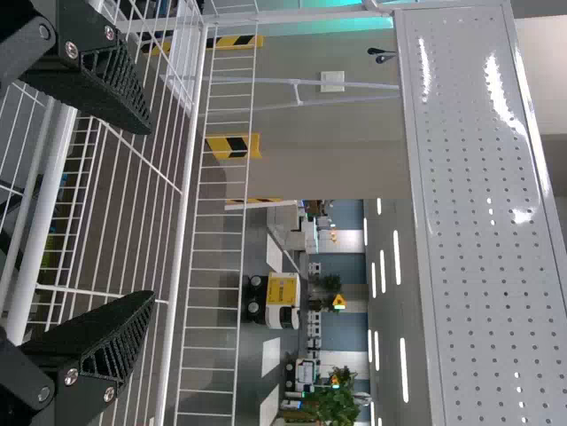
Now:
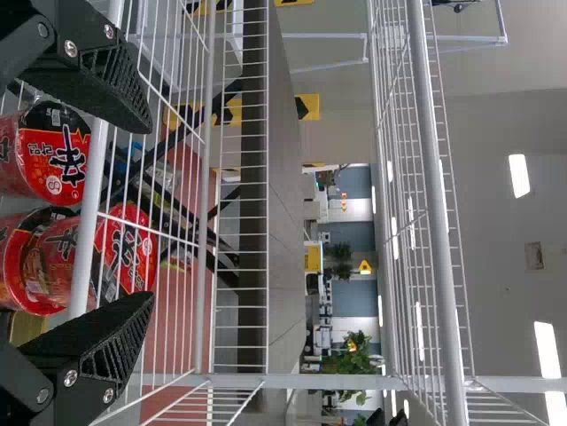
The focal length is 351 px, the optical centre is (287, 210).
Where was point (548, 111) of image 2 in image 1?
[547, 155]
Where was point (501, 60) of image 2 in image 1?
hidden
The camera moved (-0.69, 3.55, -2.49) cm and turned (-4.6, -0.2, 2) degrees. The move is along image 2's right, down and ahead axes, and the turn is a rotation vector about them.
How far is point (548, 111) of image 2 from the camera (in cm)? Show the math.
Match in image 1: (547, 155)
Lens distortion: small
Without the rotation = (547, 155) rotated by (4.6, 0.2, -2) degrees = (551, 116)
Disparity in y = 116 - 111 = 5 px, too small to triangulate
Estimated depth ≈ 170.2 cm
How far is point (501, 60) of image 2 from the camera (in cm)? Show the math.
Match in image 1: hidden, so can't triangulate
Estimated depth ≈ 158.4 cm
